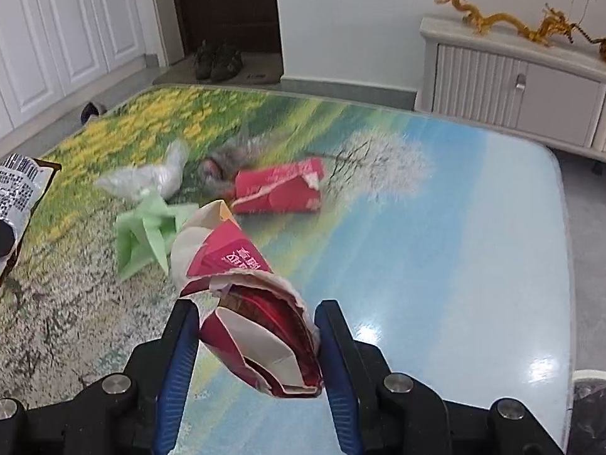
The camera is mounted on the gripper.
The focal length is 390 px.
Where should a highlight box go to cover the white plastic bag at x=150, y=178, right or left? left
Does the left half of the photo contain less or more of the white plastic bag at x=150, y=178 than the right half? more
